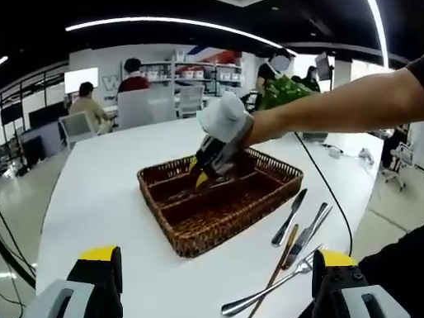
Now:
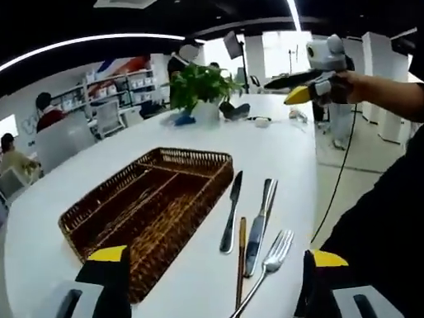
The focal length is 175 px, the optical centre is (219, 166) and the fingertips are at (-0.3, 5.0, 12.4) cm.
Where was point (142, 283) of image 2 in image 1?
[203, 244]
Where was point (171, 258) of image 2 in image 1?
[232, 234]
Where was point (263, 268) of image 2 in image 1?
[297, 267]
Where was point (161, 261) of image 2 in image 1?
[223, 233]
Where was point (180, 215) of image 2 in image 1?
[250, 205]
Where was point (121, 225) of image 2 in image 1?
[195, 196]
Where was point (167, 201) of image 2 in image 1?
[241, 191]
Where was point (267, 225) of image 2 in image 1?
[313, 237]
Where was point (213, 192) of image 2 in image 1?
[280, 197]
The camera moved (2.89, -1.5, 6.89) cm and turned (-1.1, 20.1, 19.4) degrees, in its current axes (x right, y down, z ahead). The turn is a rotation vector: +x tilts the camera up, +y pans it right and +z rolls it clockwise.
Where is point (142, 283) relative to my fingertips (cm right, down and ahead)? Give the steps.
In image 1: (203, 244)
Lens distortion: too large to triangulate
Estimated depth ≈ 16.9 cm
Right of the camera ≈ -9.8 cm
Down from the camera ≈ 14.9 cm
From the fingertips = (right, down, depth) − fingertips = (-9.8, 14.9, 16.9) − (-0.3, 5.0, 12.4) = (-9.5, 9.9, 4.5) cm
Between the fingers? no
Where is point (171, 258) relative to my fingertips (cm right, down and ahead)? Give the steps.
In image 1: (232, 234)
Lens distortion: too large to triangulate
Estimated depth ≈ 22.4 cm
Right of the camera ≈ -7.0 cm
Down from the camera ≈ 13.6 cm
From the fingertips = (right, down, depth) − fingertips = (-7.0, 13.6, 22.4) − (-0.3, 5.0, 12.4) = (-6.7, 8.6, 10.0) cm
Between the fingers? no
